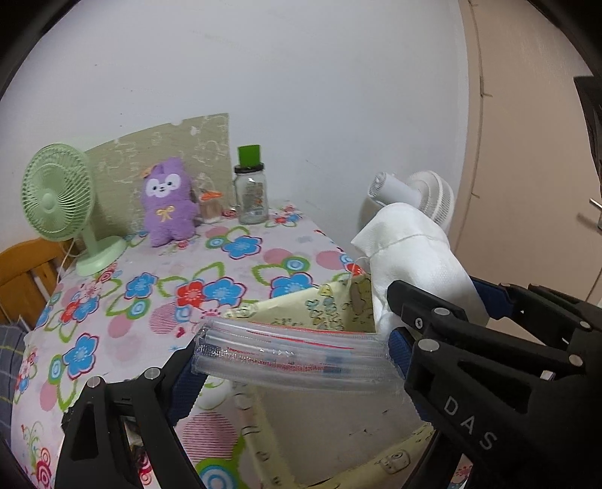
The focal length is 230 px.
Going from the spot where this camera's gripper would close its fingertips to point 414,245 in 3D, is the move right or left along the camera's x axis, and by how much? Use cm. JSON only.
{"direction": "right", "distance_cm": 6.5}

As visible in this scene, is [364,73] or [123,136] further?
[364,73]

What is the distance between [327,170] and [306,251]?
0.384 m

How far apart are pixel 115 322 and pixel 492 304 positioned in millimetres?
452

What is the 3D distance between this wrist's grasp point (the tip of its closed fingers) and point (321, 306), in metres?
0.075

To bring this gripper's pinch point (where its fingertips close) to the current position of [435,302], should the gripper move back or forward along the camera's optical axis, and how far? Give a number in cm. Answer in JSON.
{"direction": "back", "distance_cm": 3.9}

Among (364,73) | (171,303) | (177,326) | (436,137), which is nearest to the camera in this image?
(177,326)

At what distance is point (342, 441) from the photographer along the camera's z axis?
15.3 centimetres

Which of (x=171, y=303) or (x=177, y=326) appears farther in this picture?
(x=171, y=303)

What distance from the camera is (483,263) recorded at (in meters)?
0.877

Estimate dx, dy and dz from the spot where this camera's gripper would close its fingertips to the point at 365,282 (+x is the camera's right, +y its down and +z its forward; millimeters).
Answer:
(59, -16, 83)

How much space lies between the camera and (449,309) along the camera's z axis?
0.272 ft

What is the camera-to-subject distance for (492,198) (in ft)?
2.480

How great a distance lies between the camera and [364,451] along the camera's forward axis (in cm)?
14.4

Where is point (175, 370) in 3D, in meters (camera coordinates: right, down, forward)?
(-0.049, 0.041, 0.072)

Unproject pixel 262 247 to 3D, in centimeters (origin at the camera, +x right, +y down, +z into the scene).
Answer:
(-8.0, -3.0, 45.4)

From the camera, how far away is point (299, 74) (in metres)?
0.499

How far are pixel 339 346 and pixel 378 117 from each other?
0.806 m

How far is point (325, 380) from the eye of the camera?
0.301 feet

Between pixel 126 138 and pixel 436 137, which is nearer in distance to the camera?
pixel 126 138

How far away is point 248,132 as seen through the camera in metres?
0.552

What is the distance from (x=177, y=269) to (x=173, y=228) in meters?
0.130

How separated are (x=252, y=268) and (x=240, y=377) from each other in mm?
321

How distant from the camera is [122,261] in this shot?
0.423 metres

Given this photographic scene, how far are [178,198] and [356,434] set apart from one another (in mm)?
549

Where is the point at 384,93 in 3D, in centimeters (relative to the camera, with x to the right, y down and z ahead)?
(28.1, -58.5, 60.8)

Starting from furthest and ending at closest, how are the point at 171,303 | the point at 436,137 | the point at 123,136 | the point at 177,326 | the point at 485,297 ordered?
the point at 436,137
the point at 123,136
the point at 171,303
the point at 177,326
the point at 485,297
